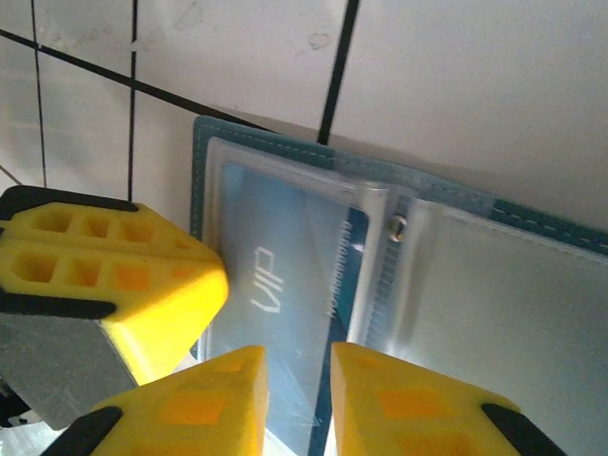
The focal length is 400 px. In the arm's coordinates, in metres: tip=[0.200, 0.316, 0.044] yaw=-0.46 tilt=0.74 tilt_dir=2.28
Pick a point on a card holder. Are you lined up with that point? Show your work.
Card holder: at (498, 306)
Spot straight below the gripper: (341, 334)
Error right in the image ≈ 0.035 m
Error up in the image ≈ 0.013 m
Image right, in the arm's axes = (cos(yaw), sin(yaw)) = (cos(-0.46), sin(-0.46)) = (0.896, -0.444)
Image up, in the arm's axes = (-sin(yaw), cos(yaw)) = (0.444, 0.896)
Move = error right · image right + error up · image up = 0.035 · (0.896, -0.444) + 0.013 · (0.444, 0.896) = (0.037, -0.004) m
Target = tip + move = (0.200, 0.316) + (0.037, -0.004) = (0.237, 0.312) m
Distance to move = √(0.037² + (-0.004)²) = 0.037 m
Lined up (within 0.02 m)? 0.037 ≥ 0.02, so no
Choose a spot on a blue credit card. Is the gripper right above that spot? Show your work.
Blue credit card: at (292, 244)
Spot straight below the gripper: (341, 334)
Error right in the image ≈ -0.016 m
Error up in the image ≈ 0.022 m
Image right, in the arm's axes = (cos(yaw), sin(yaw)) = (cos(-0.46), sin(-0.46)) = (0.896, -0.444)
Image up, in the arm's axes = (-sin(yaw), cos(yaw)) = (0.444, 0.896)
Move = error right · image right + error up · image up = -0.016 · (0.896, -0.444) + 0.022 · (0.444, 0.896) = (-0.005, 0.027) m
Target = tip + move = (0.200, 0.316) + (-0.005, 0.027) = (0.195, 0.343) m
Distance to move = √((-0.005)² + 0.027²) = 0.027 m
Lined up (within 0.02 m)? 0.027 ≥ 0.02, so no
